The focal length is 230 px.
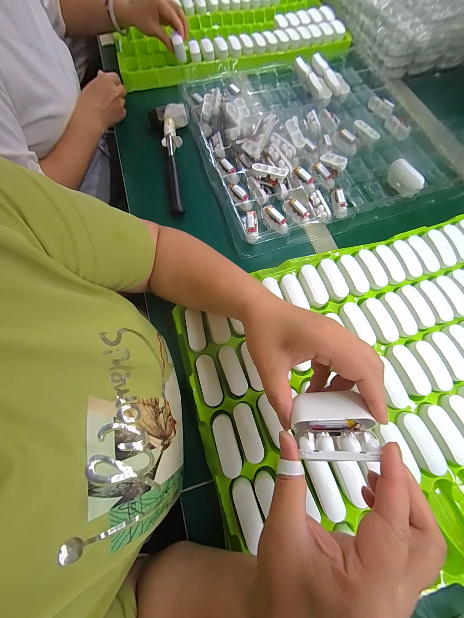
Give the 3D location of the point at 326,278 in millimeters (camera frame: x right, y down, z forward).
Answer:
(145, -47, 343)

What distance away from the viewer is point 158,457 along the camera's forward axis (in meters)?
0.23

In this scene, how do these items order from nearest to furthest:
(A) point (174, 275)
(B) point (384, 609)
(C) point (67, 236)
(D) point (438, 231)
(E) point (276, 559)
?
(B) point (384, 609) → (E) point (276, 559) → (C) point (67, 236) → (A) point (174, 275) → (D) point (438, 231)

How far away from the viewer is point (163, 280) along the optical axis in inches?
11.68

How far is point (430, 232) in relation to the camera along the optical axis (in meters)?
0.35

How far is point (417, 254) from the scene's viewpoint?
0.35 m

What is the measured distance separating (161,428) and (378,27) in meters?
0.86

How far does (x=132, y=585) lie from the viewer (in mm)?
238

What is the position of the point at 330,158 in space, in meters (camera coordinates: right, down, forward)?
(0.182, -0.279, 0.411)

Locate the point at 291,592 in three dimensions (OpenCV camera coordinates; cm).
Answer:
(3.7, 17.7, 14.4)

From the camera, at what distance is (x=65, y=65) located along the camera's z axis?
16.73 inches

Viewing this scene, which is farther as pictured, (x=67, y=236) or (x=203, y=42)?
(x=203, y=42)

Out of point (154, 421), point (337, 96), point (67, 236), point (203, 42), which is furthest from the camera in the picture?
point (203, 42)

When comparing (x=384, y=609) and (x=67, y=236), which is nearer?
(x=384, y=609)

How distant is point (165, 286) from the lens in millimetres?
305

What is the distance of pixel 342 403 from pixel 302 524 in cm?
8.8

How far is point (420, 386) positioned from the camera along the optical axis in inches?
11.12

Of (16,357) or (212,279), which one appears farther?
(212,279)

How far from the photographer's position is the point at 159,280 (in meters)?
0.30

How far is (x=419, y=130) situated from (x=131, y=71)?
63.4 cm

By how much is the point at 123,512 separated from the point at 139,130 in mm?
651

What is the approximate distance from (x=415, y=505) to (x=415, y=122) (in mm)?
642

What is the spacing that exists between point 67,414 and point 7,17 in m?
0.55
